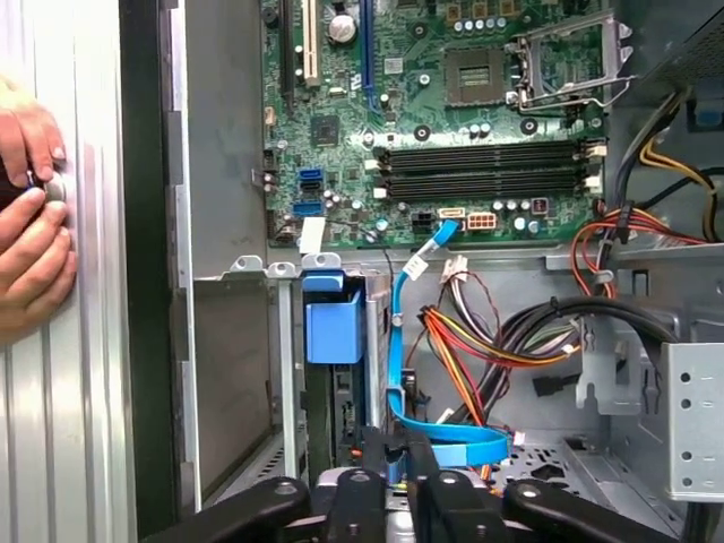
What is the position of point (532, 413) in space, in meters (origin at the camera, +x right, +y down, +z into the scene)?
(0.128, 0.102, 0.335)

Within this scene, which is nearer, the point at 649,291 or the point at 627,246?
the point at 649,291

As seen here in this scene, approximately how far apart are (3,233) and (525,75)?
41.6 centimetres

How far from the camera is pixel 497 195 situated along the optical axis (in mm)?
315

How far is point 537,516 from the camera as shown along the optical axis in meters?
0.099

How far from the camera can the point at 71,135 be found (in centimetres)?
39.0

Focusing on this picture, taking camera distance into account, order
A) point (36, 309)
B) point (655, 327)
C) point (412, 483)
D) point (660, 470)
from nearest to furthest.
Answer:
1. point (412, 483)
2. point (655, 327)
3. point (660, 470)
4. point (36, 309)

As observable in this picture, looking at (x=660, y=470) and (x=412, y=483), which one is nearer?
(x=412, y=483)

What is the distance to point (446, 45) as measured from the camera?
0.325 m

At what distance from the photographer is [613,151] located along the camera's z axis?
12.41 inches

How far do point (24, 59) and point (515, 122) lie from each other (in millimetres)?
425

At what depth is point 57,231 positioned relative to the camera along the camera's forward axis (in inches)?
15.04

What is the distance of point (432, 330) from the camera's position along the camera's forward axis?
0.286m

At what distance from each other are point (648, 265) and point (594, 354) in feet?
0.202

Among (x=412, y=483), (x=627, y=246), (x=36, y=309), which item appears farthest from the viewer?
(x=36, y=309)

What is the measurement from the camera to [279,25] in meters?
0.339

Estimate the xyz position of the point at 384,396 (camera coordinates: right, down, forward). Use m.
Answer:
(0.011, 0.060, 0.225)

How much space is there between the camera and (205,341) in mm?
253

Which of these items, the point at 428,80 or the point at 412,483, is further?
the point at 428,80

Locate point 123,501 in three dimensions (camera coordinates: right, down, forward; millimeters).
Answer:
(-211, 198, 391)

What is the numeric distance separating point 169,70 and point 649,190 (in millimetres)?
314

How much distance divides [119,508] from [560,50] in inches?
20.30

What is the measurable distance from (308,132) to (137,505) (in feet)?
0.864
